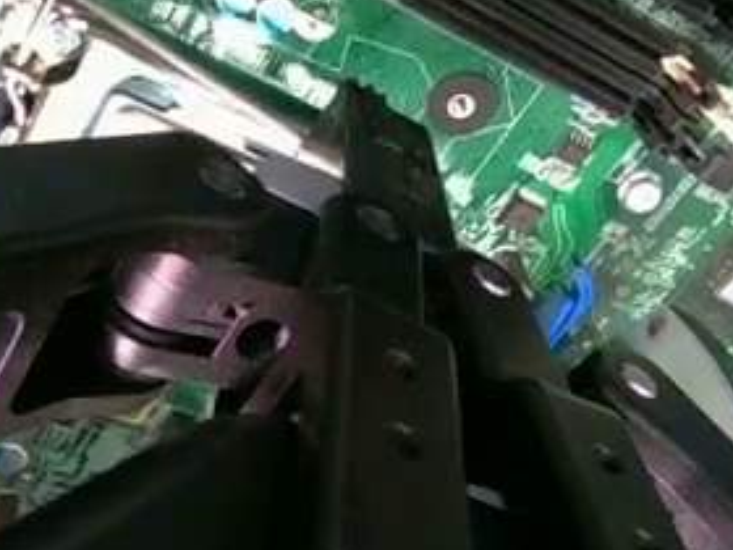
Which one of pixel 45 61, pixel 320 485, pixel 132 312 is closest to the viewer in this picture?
pixel 320 485

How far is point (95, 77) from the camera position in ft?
0.54

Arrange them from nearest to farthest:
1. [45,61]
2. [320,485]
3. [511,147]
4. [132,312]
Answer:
[320,485]
[132,312]
[45,61]
[511,147]

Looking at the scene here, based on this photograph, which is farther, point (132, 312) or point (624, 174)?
point (624, 174)

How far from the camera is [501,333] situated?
0.12 metres

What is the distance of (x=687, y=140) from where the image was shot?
17.1 centimetres

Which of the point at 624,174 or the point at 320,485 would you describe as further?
the point at 624,174

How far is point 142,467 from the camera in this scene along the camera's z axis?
8.1cm

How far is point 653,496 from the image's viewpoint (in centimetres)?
9.7

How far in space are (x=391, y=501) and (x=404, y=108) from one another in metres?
0.11

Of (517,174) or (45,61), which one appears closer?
(45,61)

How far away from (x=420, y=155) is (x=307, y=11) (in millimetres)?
33

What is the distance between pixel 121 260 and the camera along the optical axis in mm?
102

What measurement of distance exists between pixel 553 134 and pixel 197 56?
0.209 feet

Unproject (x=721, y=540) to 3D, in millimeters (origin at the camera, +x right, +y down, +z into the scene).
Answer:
(37, 27, 111)

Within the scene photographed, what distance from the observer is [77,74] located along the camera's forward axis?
0.536ft

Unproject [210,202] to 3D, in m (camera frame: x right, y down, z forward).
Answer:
(-0.017, -0.008, 0.109)

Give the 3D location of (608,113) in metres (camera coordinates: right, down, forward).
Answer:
(0.041, -0.028, 0.179)

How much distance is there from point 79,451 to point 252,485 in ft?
0.49

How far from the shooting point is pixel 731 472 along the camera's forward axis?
11.7cm

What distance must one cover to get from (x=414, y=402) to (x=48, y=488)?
15.7 centimetres

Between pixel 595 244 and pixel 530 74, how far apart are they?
4.0 centimetres

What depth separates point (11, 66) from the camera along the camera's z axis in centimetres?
16.2
